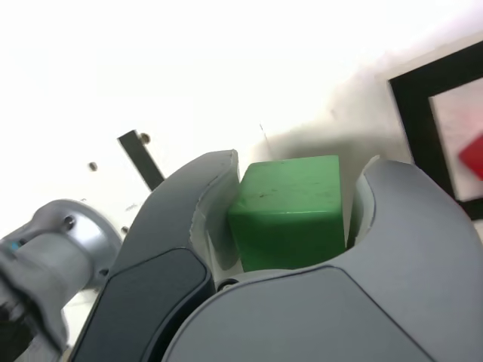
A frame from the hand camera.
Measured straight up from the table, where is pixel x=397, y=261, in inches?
about 5.3 inches

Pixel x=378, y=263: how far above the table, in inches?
about 5.4 inches

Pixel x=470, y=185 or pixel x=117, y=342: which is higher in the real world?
pixel x=117, y=342

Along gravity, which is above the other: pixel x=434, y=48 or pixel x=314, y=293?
pixel x=314, y=293

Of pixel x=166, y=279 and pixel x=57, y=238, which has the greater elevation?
pixel x=166, y=279

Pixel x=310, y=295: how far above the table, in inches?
about 5.8 inches

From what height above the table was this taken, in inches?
about 7.5 inches

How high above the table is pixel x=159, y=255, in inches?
about 5.5 inches

